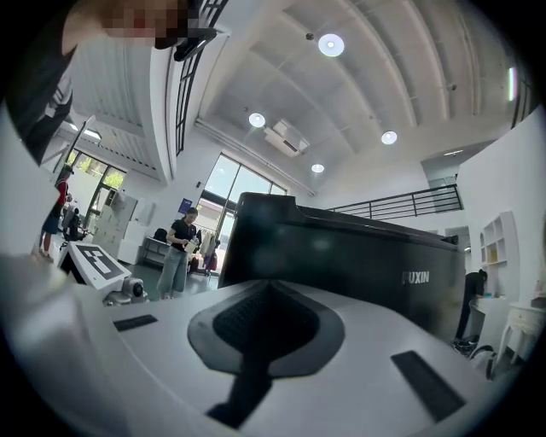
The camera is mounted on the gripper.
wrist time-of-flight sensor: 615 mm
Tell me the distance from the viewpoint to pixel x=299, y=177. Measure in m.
6.54 m

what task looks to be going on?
No clear task is visible; the camera is just looking across a room with people in it.

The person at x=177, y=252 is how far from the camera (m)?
1.58 m

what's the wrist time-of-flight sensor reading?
615 mm

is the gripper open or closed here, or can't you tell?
can't tell from this view

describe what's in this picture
A fisheye view of a bright, high-ceilinged room with a large dark box-like object marked "UXIN" up close, a few people around, and a railed balcony above.

